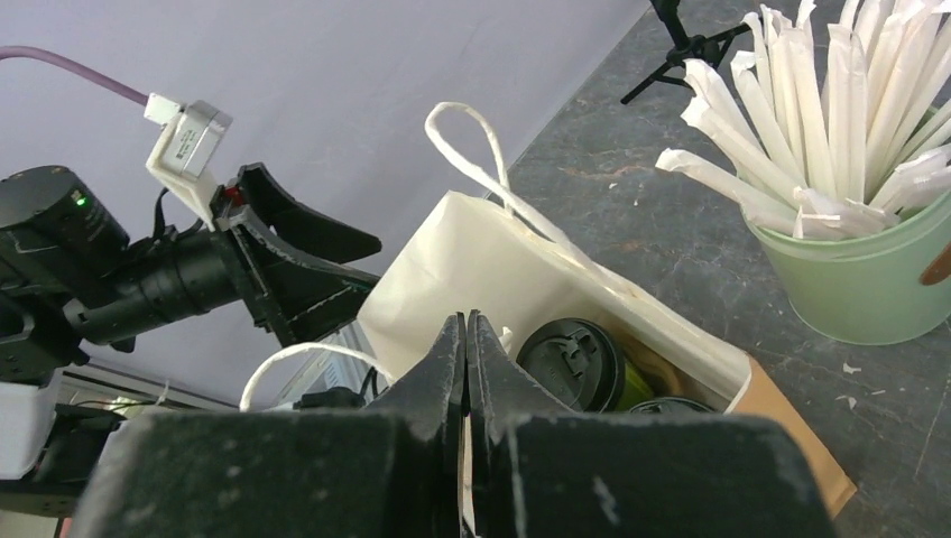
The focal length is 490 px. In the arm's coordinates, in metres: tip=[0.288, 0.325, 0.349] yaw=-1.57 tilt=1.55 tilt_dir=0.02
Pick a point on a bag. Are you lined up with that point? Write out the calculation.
Bag: at (477, 262)
Spot straight below the gripper: (747, 507)
Offset right in the image ≈ -0.081 m
Offset up in the image ≈ 0.134 m
Image right, in the arm's axes = (cos(yaw), sin(yaw)) = (cos(-1.57), sin(-1.57)) = (0.001, -1.000)
Image up, in the arm's axes = (-sin(yaw), cos(yaw)) = (1.000, 0.001)
Move = offset right × image right + offset up × image up = -0.081 × (0.001, -1.000) + 0.134 × (1.000, 0.001) = (0.134, 0.081) m
New position = tip + move = (0.288, 0.325) + (0.134, 0.081) = (0.422, 0.406) m
Distance to move = √(0.134² + 0.081²) = 0.157 m
Lined up (within 0.02 m)? 0.157 ≥ 0.02, so no
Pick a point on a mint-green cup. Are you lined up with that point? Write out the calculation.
Mint-green cup: at (860, 296)
Spot straight below the gripper: (747, 507)
Offset right in the image ≈ 0.119 m
Offset up in the image ≈ 0.093 m
Image right, in the arm's axes = (cos(yaw), sin(yaw)) = (cos(-1.57), sin(-1.57)) = (0.001, -1.000)
Image up, in the arm's axes = (-sin(yaw), cos(yaw)) = (1.000, 0.001)
Move = offset right × image right + offset up × image up = 0.119 × (0.001, -1.000) + 0.093 × (1.000, 0.001) = (0.093, -0.119) m
New position = tip + move = (0.288, 0.325) + (0.093, -0.119) = (0.381, 0.206) m
Distance to move = √(0.093² + (-0.119)²) = 0.151 m
Lined up (within 0.02 m)? 0.151 ≥ 0.02, so no
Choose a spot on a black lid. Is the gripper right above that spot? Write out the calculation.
Black lid: at (569, 355)
Spot straight below the gripper: (747, 507)
Offset right in the image ≈ -0.061 m
Offset up in the image ≈ 0.090 m
Image right, in the arm's axes = (cos(yaw), sin(yaw)) = (cos(-1.57), sin(-1.57)) = (0.001, -1.000)
Image up, in the arm's axes = (-sin(yaw), cos(yaw)) = (1.000, 0.001)
Move = offset right × image right + offset up × image up = -0.061 × (0.001, -1.000) + 0.090 × (1.000, 0.001) = (0.090, 0.061) m
New position = tip + move = (0.288, 0.325) + (0.090, 0.061) = (0.378, 0.386) m
Distance to move = √(0.090² + 0.061²) = 0.109 m
Lined up (within 0.02 m)? 0.109 ≥ 0.02, so no
